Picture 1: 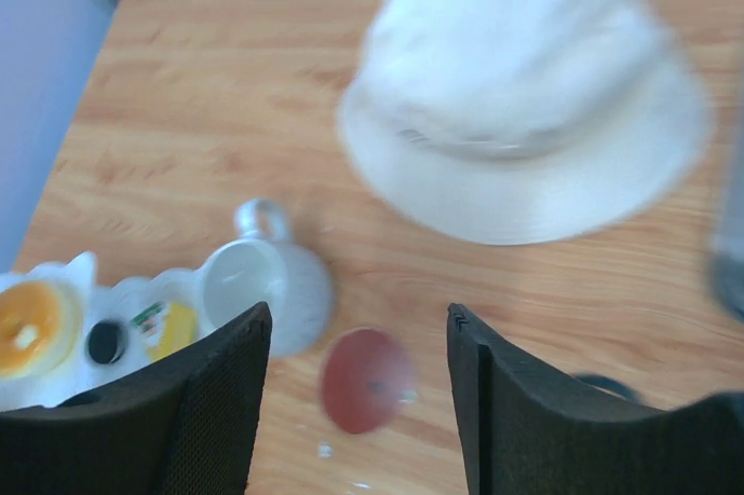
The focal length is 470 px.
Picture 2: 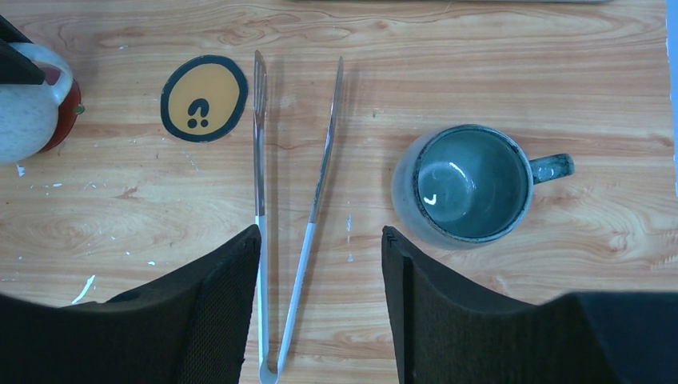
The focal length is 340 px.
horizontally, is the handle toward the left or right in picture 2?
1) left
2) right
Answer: 2)
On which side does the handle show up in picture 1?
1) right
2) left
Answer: 2)
